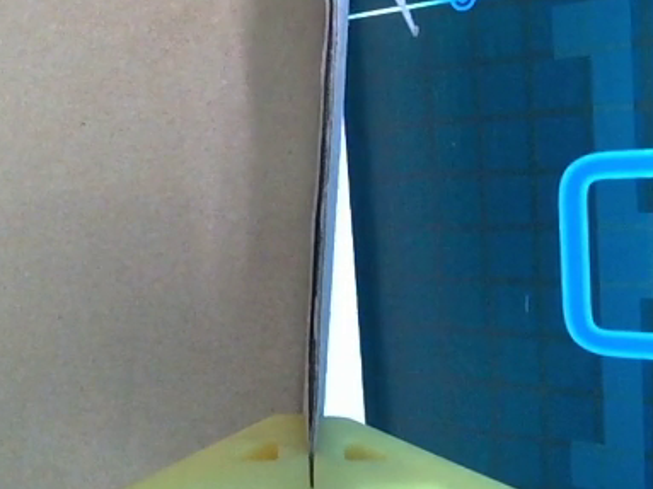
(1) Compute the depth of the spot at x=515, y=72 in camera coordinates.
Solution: Around 439 millimetres.
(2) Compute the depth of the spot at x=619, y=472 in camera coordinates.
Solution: Around 456 millimetres.
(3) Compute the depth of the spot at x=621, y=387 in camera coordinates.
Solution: Around 446 millimetres.
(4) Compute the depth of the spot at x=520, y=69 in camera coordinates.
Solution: Around 438 millimetres.
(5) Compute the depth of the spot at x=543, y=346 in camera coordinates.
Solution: Around 465 millimetres.
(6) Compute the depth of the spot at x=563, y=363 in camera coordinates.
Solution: Around 460 millimetres.
